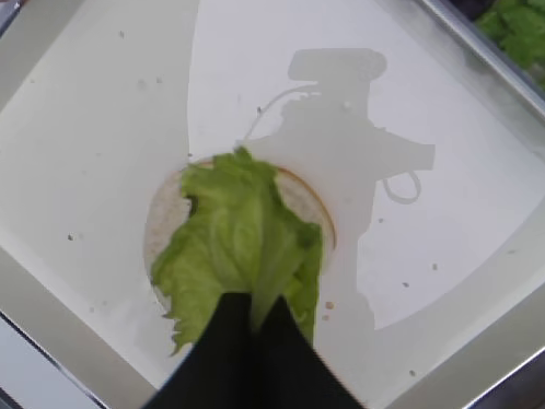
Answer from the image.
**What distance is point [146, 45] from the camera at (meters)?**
about 0.238 m

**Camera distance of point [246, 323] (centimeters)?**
about 10.2 cm

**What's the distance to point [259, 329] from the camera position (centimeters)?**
about 10.1 cm

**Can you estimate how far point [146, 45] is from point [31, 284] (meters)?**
about 0.134 m

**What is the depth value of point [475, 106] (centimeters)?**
about 22.8 cm

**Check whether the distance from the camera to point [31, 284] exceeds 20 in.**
no

